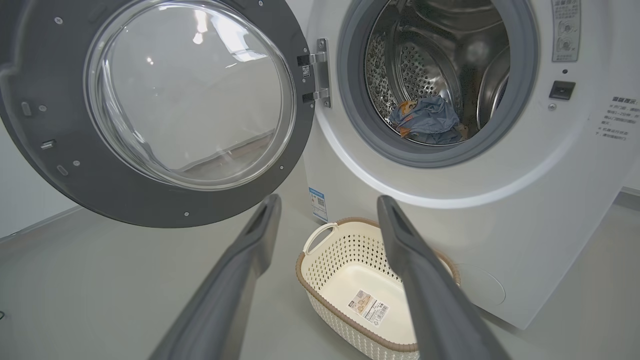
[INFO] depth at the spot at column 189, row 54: 12.7in
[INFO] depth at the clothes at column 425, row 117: 20.0in
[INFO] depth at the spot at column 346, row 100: 19.3in
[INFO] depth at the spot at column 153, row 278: 24.6in
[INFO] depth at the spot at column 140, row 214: 14.0in
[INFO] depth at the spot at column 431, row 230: 18.8in
